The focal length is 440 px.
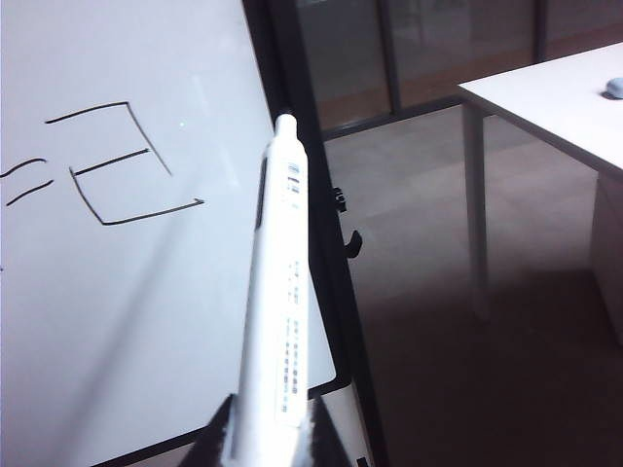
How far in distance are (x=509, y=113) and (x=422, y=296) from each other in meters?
0.901

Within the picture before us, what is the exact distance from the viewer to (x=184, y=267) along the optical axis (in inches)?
15.93

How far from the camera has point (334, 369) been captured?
1.693 feet

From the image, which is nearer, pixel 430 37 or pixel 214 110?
pixel 214 110

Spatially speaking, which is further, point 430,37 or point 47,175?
point 430,37

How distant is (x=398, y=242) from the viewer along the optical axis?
6.643ft

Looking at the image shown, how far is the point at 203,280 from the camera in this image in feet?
1.367

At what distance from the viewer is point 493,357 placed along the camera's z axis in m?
1.393

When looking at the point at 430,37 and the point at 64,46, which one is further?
the point at 430,37

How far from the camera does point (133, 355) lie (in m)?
0.433

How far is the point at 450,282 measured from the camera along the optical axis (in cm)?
172.9

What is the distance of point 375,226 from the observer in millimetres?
2186

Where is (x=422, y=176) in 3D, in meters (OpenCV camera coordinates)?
(0.607, -0.319, 2.535)

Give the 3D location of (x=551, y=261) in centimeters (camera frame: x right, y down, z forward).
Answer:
(89.5, 11.1, 169.8)

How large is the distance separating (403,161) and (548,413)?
182.0 centimetres

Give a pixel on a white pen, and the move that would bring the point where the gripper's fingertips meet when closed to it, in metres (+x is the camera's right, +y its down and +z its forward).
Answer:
(277,293), offset (0.000, -0.023, 0.008)

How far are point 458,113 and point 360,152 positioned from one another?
89.7 cm

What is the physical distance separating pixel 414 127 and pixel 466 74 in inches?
21.43
